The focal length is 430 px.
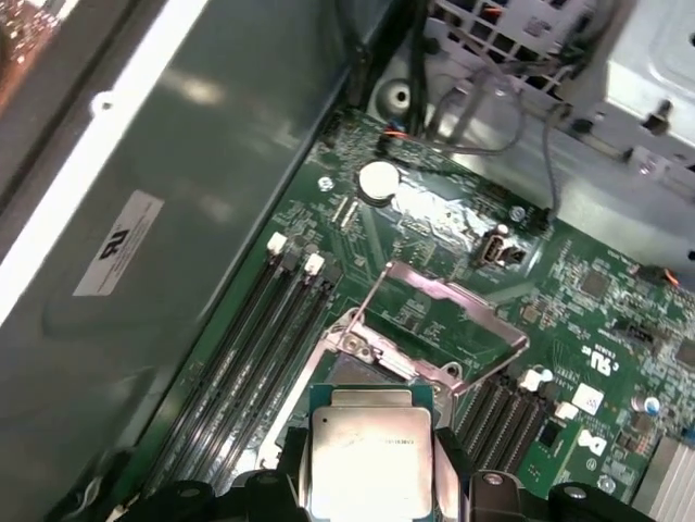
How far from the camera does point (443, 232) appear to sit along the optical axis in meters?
0.222

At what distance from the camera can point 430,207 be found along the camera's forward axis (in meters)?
0.223

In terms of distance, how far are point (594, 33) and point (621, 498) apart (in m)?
0.215

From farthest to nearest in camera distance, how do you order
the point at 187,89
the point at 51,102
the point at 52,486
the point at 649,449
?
the point at 649,449, the point at 52,486, the point at 187,89, the point at 51,102

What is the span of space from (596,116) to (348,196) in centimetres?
11.5

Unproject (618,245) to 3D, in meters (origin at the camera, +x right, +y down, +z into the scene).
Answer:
(0.150, -0.011, 0.236)

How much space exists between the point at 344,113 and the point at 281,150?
0.052 meters

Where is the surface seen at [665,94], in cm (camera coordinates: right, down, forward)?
(10.8, -5.8, 14.5)

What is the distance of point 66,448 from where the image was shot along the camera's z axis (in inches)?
5.91

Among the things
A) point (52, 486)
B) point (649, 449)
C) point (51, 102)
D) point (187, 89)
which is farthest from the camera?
point (649, 449)

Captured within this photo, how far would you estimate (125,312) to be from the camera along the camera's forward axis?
134mm

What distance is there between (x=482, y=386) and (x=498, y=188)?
0.332 ft

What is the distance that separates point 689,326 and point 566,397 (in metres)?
0.074

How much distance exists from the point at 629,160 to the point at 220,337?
0.800ft

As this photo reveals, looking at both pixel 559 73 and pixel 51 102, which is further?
pixel 559 73

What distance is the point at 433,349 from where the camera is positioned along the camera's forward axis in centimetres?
21.6

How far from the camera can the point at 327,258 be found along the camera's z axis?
22.0 cm

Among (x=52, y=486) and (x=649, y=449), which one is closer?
(x=52, y=486)

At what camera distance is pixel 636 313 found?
0.719 ft

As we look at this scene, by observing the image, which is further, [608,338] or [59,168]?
[608,338]

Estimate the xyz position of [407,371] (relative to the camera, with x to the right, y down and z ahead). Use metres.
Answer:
(0.029, 0.051, 0.206)

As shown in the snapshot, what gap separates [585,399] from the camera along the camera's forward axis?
214 mm

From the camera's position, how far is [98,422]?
6.50 inches
